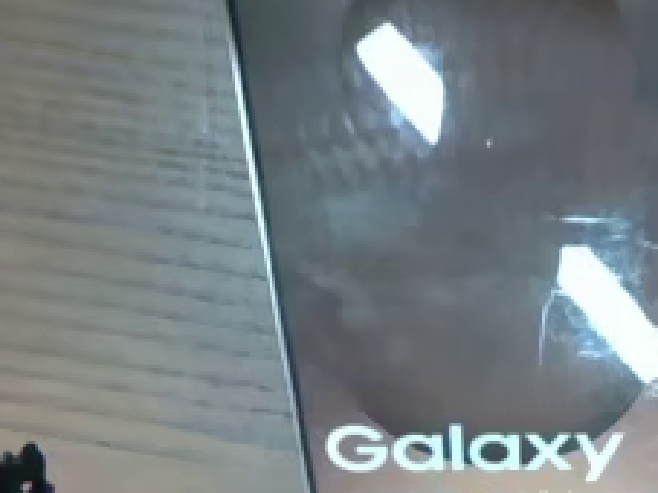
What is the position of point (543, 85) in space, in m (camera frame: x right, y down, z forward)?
(0.032, -0.024, 0.137)

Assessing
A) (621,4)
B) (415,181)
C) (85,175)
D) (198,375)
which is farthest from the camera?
(198,375)

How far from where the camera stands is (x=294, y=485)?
0.209 meters

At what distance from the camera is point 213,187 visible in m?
0.171

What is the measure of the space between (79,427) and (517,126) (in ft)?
0.378

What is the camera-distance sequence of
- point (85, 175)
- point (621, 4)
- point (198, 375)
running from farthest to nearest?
point (198, 375), point (85, 175), point (621, 4)

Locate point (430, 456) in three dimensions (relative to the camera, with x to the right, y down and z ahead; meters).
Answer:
(0.020, 0.040, 0.182)

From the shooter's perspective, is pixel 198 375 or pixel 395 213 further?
pixel 198 375

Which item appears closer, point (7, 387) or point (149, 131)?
point (149, 131)

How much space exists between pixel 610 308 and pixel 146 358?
0.297 feet

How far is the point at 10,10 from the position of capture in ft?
0.520

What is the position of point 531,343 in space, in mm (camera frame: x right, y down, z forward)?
(36, 17, 163)

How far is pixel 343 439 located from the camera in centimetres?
18.3

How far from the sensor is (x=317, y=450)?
0.186m

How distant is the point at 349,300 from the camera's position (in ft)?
0.538

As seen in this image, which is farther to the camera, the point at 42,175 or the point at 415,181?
the point at 42,175

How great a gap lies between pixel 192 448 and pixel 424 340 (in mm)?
64

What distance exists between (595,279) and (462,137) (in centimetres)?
3.5

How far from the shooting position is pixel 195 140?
0.167m

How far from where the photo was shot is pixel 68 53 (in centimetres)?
16.1

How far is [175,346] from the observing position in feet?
0.631

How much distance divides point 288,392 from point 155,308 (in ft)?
0.101
